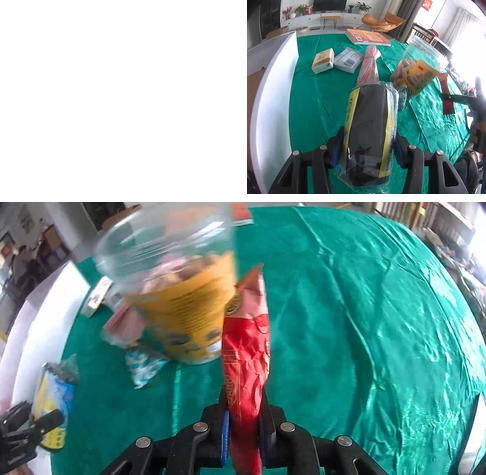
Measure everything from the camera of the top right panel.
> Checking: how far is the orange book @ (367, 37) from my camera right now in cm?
42.2 centimetres
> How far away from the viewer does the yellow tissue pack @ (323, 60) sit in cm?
22.3 centimetres
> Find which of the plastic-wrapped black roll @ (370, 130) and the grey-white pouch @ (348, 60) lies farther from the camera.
the grey-white pouch
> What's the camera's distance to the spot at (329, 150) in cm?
6.9 centimetres
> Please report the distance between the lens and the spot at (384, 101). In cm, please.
10.0 centimetres
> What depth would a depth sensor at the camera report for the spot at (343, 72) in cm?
26.5 centimetres
